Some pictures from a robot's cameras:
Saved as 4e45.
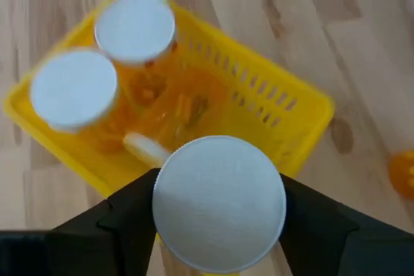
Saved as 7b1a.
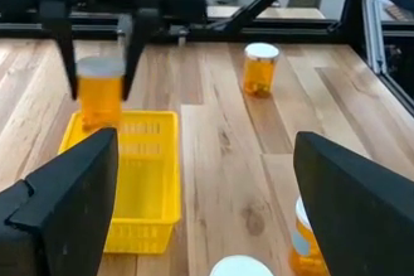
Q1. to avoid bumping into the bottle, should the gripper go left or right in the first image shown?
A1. Left.

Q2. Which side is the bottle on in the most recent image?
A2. Right.

